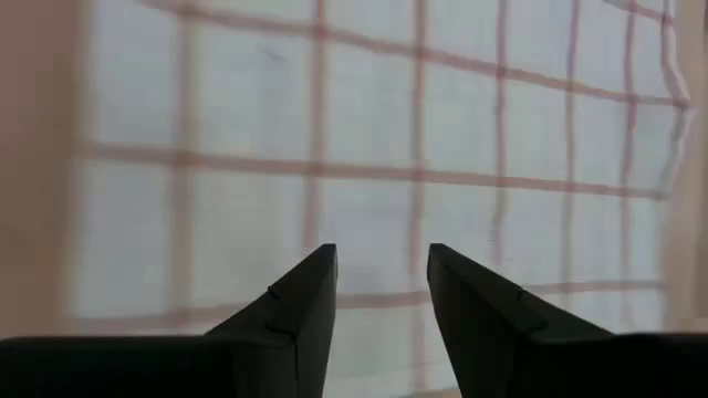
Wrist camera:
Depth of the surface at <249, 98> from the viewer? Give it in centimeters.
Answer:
16.6
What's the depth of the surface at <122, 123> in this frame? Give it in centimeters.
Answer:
14.9
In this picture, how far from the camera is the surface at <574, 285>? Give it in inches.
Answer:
9.3
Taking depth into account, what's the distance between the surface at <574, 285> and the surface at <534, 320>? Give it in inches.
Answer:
8.3
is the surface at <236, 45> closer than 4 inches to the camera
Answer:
no
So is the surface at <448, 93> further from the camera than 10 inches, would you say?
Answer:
no
